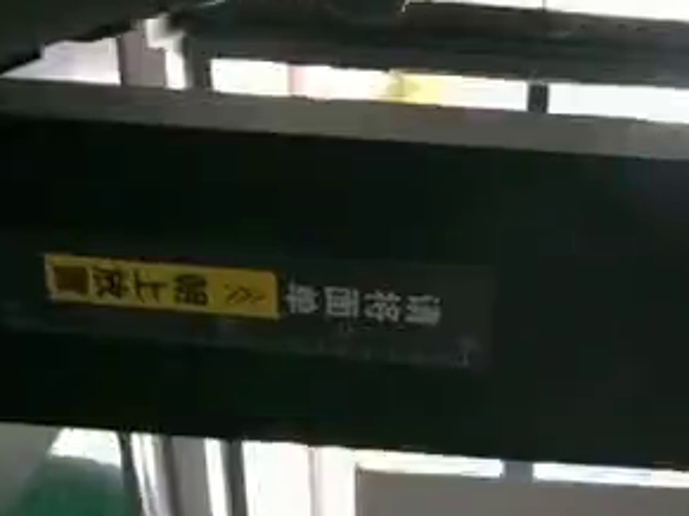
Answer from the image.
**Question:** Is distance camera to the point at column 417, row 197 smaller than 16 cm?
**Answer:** no

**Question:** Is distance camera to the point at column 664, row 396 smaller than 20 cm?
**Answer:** no

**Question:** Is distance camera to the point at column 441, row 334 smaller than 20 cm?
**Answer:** no

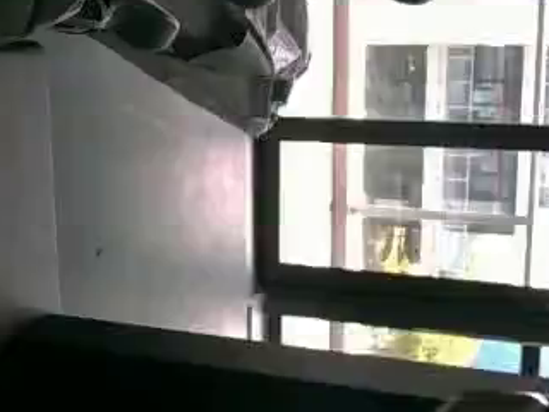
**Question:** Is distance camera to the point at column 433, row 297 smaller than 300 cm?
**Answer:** yes

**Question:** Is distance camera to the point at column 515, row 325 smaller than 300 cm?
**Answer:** yes

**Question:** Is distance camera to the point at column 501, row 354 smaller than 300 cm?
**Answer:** yes

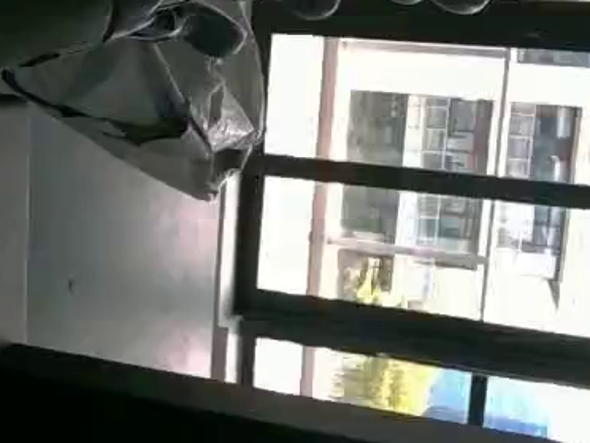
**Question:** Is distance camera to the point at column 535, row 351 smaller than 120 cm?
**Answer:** no

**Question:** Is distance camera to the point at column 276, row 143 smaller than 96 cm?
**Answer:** no

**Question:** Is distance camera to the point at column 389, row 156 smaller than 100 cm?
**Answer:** no

